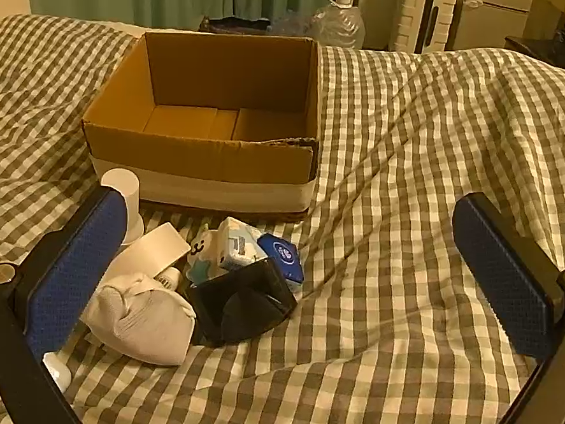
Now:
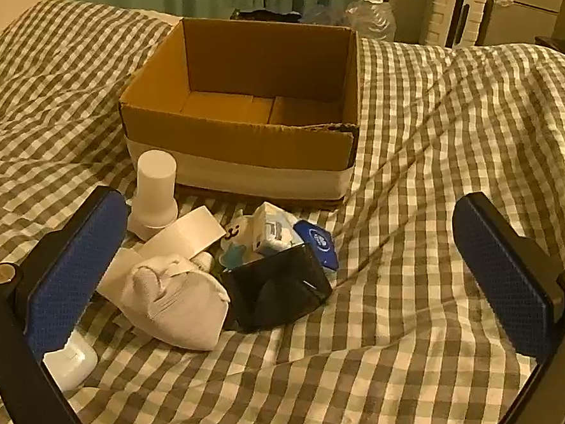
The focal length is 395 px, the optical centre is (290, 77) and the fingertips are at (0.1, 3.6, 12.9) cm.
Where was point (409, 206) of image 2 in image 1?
[374, 216]
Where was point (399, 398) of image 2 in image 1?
[363, 410]
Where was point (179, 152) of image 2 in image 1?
[143, 169]
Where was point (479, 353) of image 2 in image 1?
[443, 364]
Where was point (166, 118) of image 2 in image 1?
[129, 136]
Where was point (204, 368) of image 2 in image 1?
[173, 383]
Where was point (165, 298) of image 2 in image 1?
[130, 317]
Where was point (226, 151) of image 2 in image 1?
[189, 167]
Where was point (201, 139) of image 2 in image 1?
[164, 156]
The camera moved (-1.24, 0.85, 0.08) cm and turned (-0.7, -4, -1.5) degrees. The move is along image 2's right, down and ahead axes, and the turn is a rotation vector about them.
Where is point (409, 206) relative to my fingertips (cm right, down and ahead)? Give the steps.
In image 1: (374, 216)
Lens distortion: too large to triangulate
Depth ≈ 34.2 cm
Right of the camera ≈ 11.1 cm
Down from the camera ≈ 12.0 cm
Offset = (right, down, depth) - fingertips = (11.1, 12.0, 34.2) - (0.1, 3.6, 12.9) = (11.0, 8.4, 21.3) cm
Would the fingertips close on that exact spot? no
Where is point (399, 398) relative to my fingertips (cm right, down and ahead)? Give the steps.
In image 1: (363, 410)
Lens distortion: too large to triangulate
Depth ≈ 14.9 cm
Right of the camera ≈ 5.7 cm
Down from the camera ≈ 16.7 cm
Offset = (right, down, depth) - fingertips = (5.7, 16.7, 14.9) - (0.1, 3.6, 12.9) = (5.6, 13.1, 2.0) cm
Would the fingertips close on that exact spot? no
